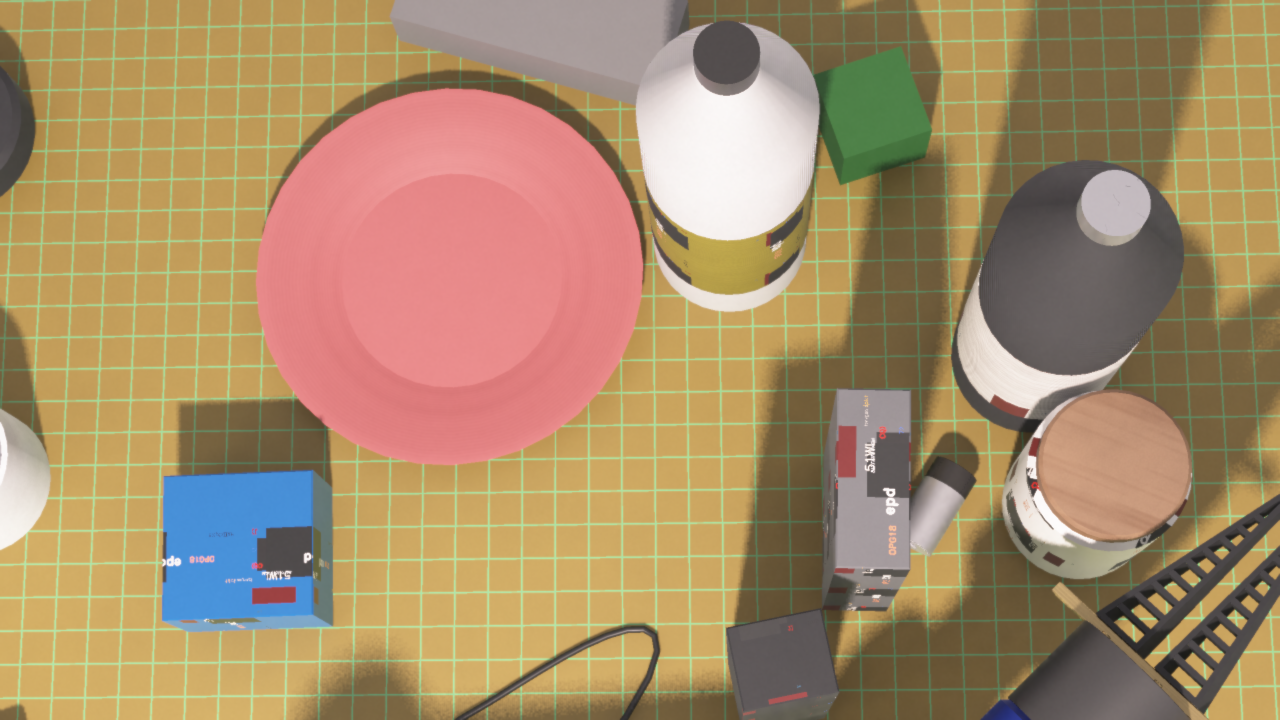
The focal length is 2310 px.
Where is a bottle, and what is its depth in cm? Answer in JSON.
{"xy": [728, 162], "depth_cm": 107.7}
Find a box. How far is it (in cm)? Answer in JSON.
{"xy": [247, 551], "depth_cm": 123.9}
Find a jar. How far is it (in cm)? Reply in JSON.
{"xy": [1097, 483], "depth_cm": 114.9}
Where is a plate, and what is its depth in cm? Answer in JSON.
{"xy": [449, 276], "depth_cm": 132.8}
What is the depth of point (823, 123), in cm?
131.8
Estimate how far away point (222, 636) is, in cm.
129.4
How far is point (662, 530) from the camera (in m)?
1.296
